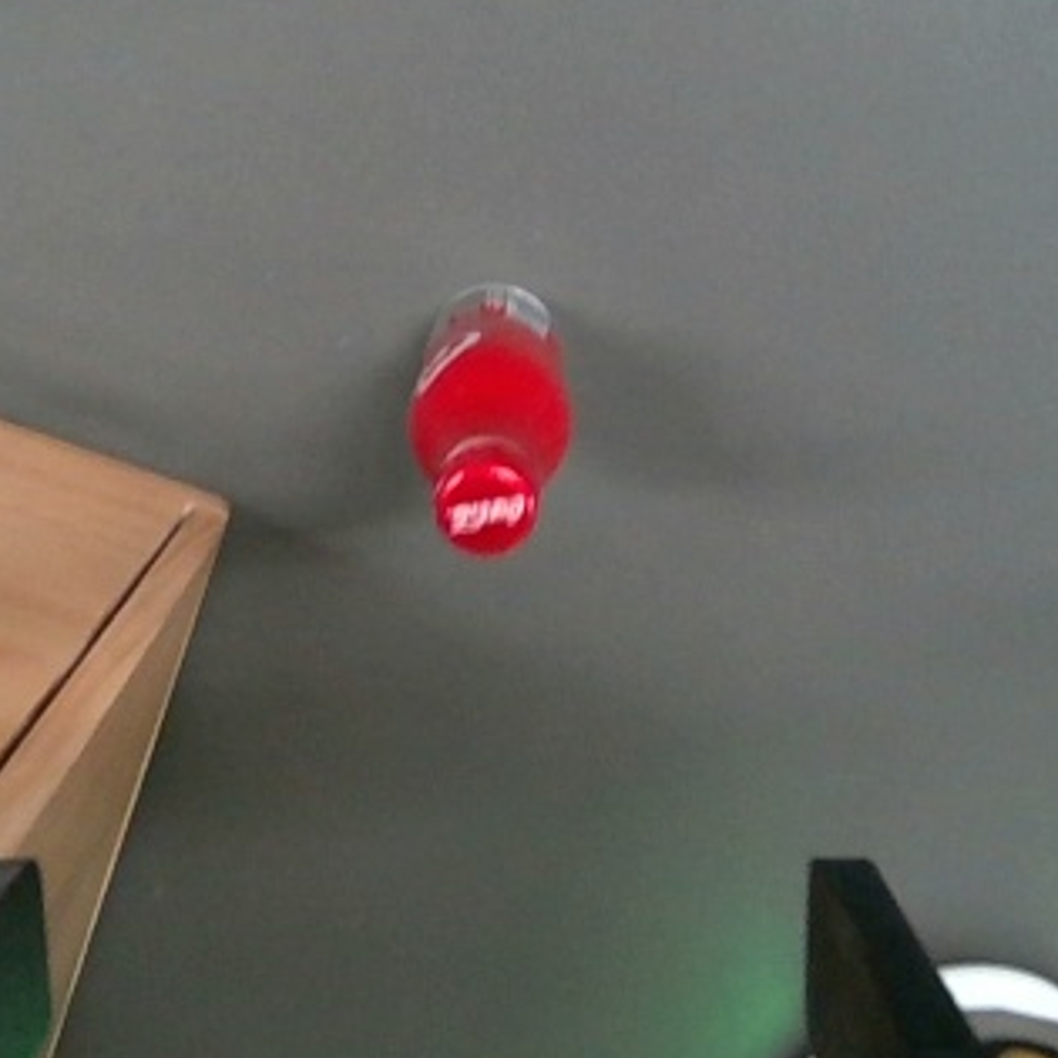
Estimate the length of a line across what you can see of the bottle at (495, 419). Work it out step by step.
Real size ≈ 4.9 cm
Edge pixels: (411, 419), (569, 419)
Size in pixels = 569 − 411 = 158 px
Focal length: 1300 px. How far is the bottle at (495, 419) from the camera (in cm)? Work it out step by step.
Distance from the camera = focal length × real size / size in pixels = 1300 × 4.9 / 158 = 40.3 cm
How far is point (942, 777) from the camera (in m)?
0.57
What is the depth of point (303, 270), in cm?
50.5
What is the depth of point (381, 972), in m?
0.60
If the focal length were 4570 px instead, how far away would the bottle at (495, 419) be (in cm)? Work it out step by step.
Distance from the camera = focal length × real size / size in pixels = 4570 × 4.9 / 158 = 141.7 cm
